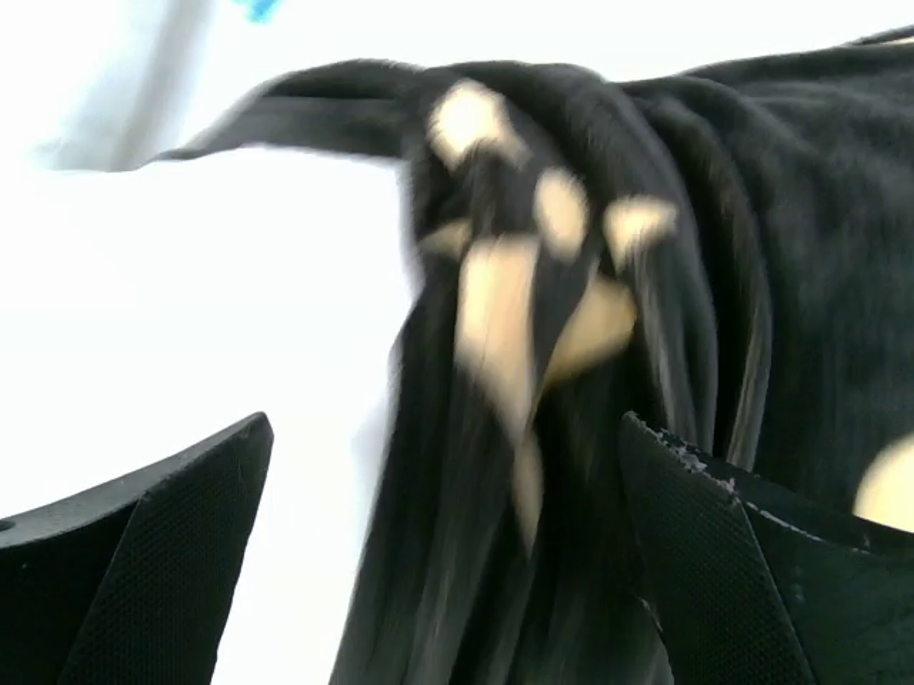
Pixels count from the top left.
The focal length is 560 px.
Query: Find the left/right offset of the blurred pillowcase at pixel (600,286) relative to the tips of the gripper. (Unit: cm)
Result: right: 4.4
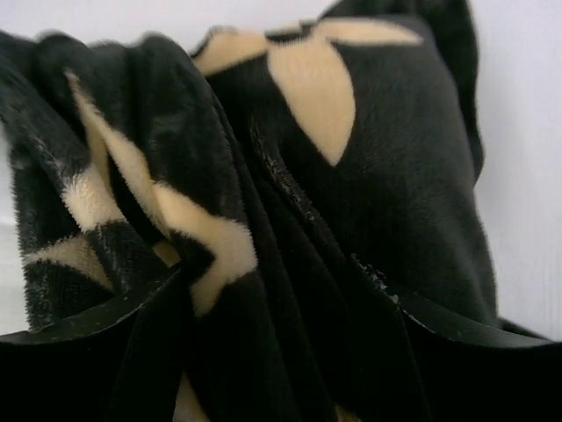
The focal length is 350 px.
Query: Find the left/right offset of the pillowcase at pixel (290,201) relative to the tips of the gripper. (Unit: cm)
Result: right: 0.7
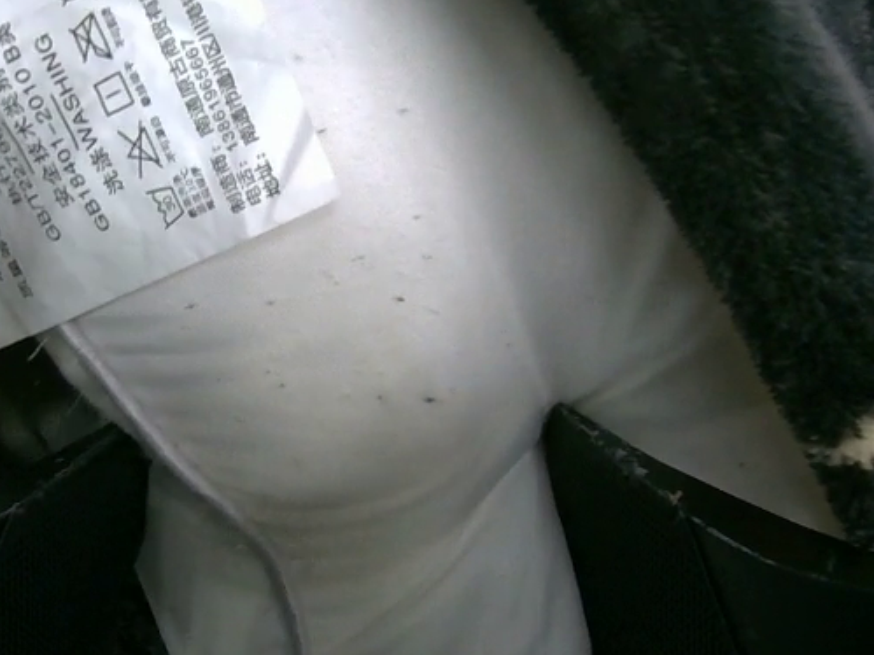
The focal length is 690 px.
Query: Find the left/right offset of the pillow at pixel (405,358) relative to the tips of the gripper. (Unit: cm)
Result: right: 1.0
